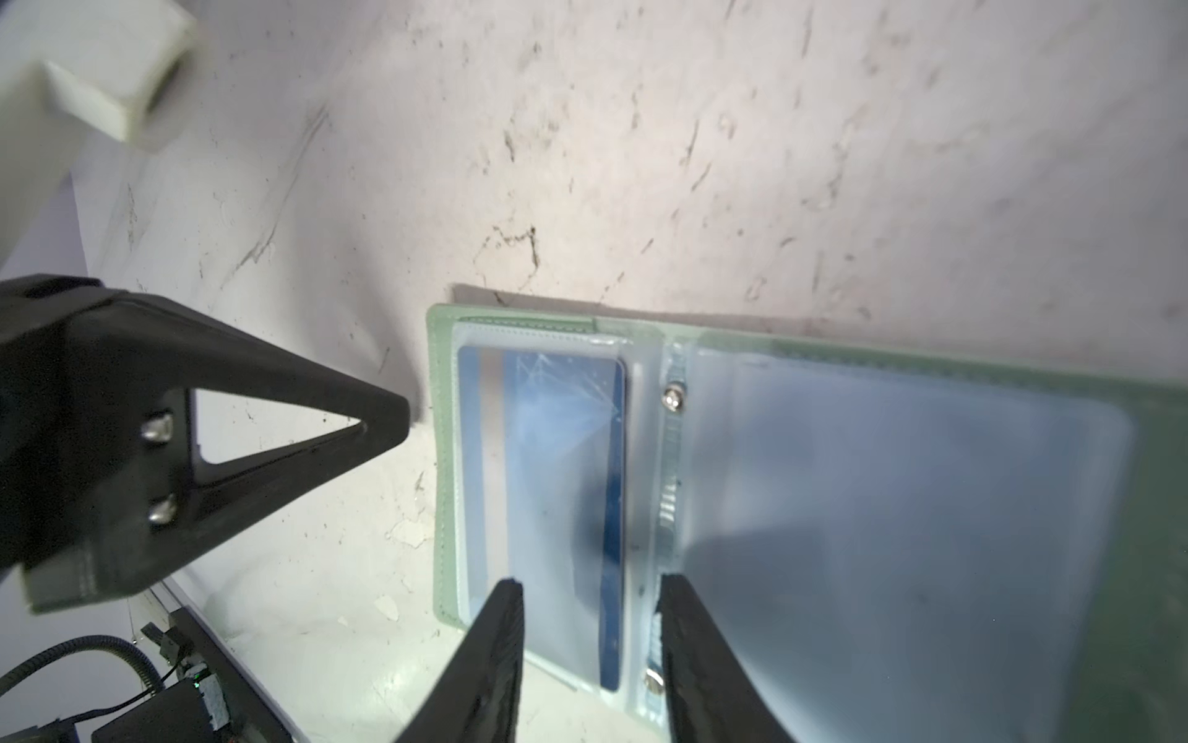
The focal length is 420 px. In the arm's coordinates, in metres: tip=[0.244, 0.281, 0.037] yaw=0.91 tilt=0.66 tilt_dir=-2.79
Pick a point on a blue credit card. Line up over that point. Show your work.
Blue credit card: pixel (538, 404)
Where the gripper would land: (629, 559)
Offset right in the image: about -0.030 m
Offset up in the image: about 0.036 m
Image right, in the arm's axes = (cos(yaw), sin(yaw)) = (cos(0.91), sin(0.91)) = (0.614, 0.790)
Image up, in the arm's axes = (-sin(yaw), cos(yaw)) = (-0.790, 0.614)
Move = offset right * image right + offset up * image up = -0.030 * (0.614, 0.790) + 0.036 * (-0.790, 0.614) = (-0.047, -0.002) m
New position = tip + move = (0.244, 0.281) + (-0.047, -0.002) = (0.197, 0.279) m
Length of the move = sqrt((-0.047)^2 + (-0.002)^2) = 0.047 m
Lined up before the move (within 0.02 m)? 0.047 >= 0.02, so no
